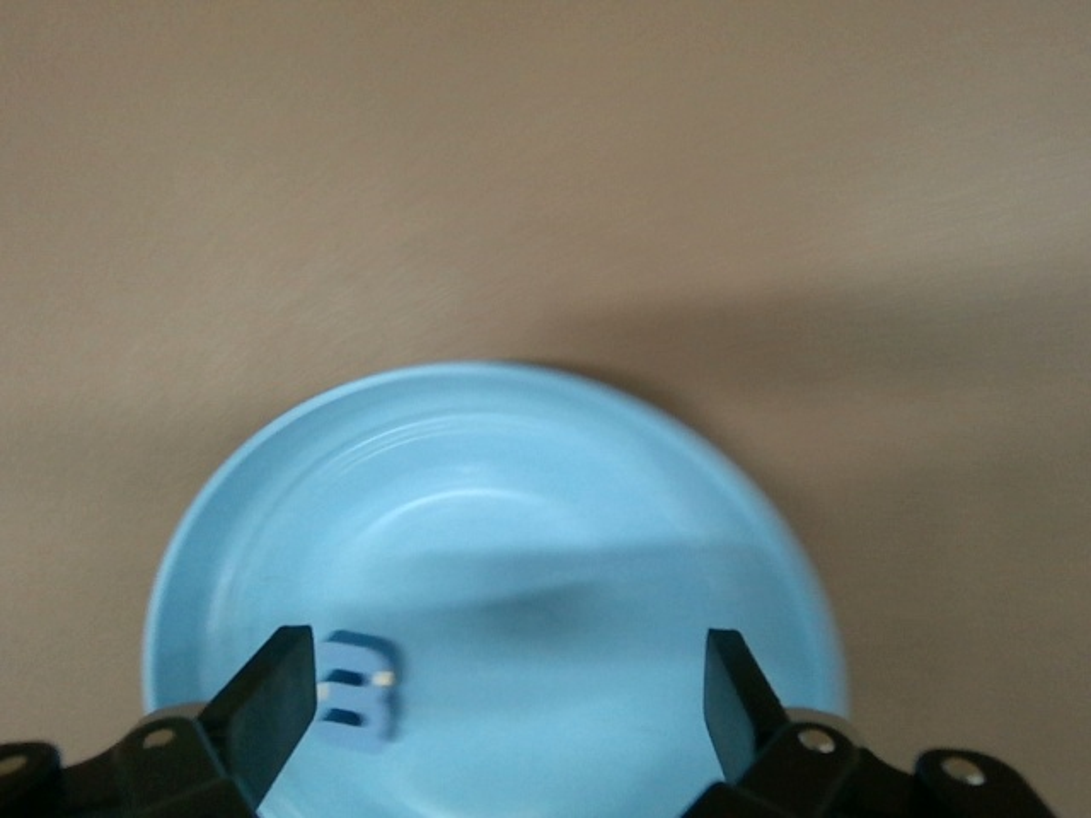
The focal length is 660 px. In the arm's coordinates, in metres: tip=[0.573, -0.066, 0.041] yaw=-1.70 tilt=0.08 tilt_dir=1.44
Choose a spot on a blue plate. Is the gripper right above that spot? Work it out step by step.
Blue plate: pixel (508, 537)
Spot straight below the gripper: (528, 605)
Error right in the image ≈ -0.005 m
Error up in the image ≈ 0.022 m
Image right, in the arm's axes = (cos(yaw), sin(yaw)) = (cos(-1.70), sin(-1.70)) = (-0.129, -0.992)
Image up, in the arm's axes = (-sin(yaw), cos(yaw)) = (0.992, -0.129)
Move = error right × image right + error up × image up = -0.005 × (-0.129, -0.992) + 0.022 × (0.992, -0.129) = (0.022, 0.002) m
Target = tip + move = (0.573, -0.066) + (0.022, 0.002) = (0.595, -0.064) m
Distance to move = √(0.022² + 0.002²) = 0.022 m
Lined up (within 0.02 m)? 0.022 ≥ 0.02, so no
